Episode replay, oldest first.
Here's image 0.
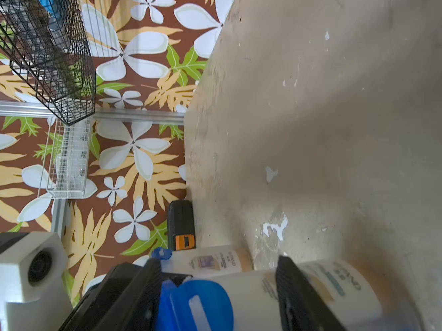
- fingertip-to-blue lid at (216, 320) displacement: left 1 millimetre / down 43 millimetres / forward 4 millimetres
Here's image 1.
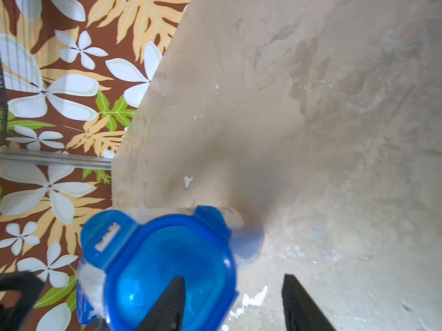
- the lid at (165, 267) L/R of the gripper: left
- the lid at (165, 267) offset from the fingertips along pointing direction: 30 millimetres
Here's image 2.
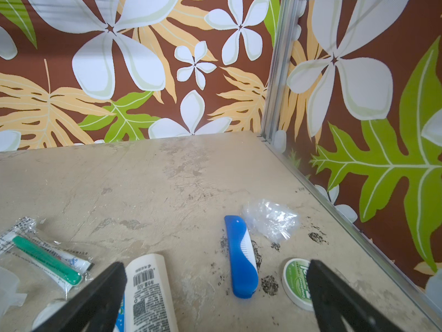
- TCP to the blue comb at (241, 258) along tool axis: 85 millimetres
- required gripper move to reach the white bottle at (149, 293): left 61 millimetres / down 86 millimetres / forward 40 millimetres
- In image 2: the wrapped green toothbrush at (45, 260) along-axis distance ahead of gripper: 70 millimetres
